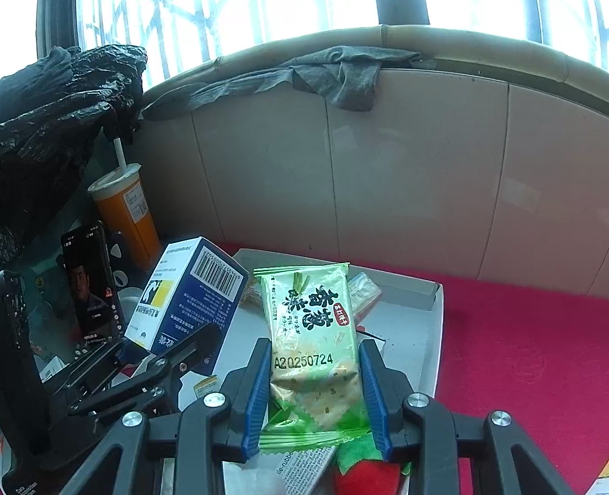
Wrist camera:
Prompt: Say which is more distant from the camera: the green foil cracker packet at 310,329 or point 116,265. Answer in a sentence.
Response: I think point 116,265.

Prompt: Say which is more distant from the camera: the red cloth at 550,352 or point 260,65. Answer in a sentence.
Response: I think point 260,65.

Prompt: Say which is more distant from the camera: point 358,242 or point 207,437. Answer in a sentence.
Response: I think point 358,242.

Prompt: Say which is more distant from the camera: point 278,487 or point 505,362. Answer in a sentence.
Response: I think point 505,362.

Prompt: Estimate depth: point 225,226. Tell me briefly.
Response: 0.450 m or so.

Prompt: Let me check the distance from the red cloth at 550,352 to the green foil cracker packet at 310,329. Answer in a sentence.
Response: They're about 0.296 m apart.

